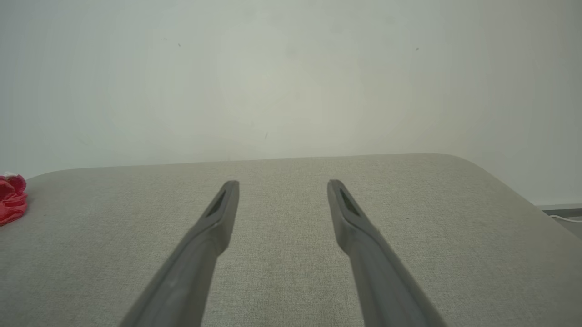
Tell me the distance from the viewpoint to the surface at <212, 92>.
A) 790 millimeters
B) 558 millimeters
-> B
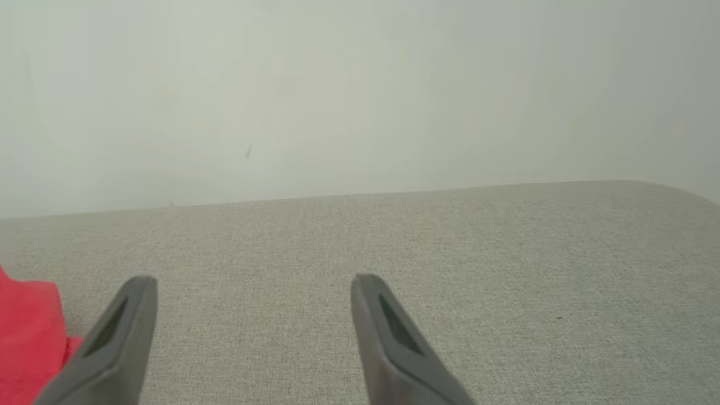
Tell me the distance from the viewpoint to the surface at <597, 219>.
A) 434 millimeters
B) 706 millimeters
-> A
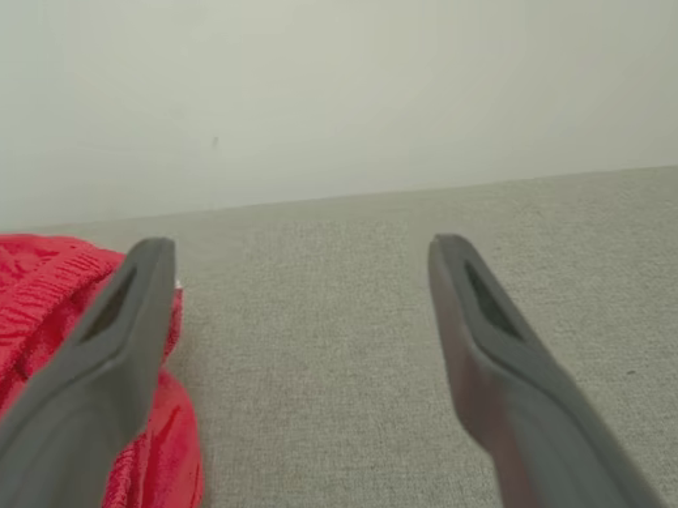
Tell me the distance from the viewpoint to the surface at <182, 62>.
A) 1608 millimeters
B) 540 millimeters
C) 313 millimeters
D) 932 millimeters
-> B
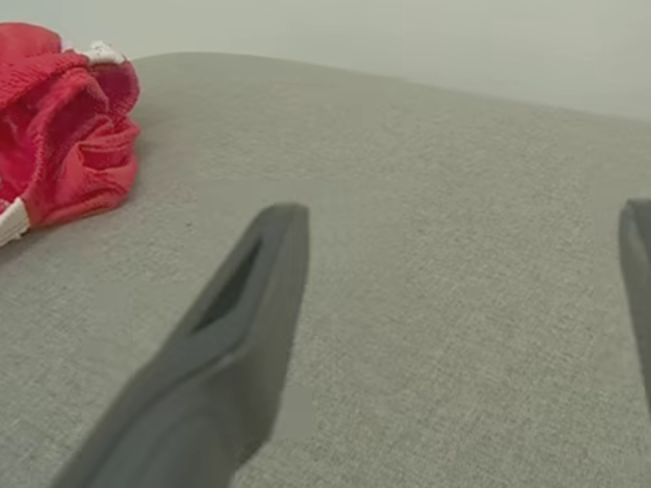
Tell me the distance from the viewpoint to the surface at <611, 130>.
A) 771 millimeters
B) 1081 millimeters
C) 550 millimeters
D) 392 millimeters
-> D
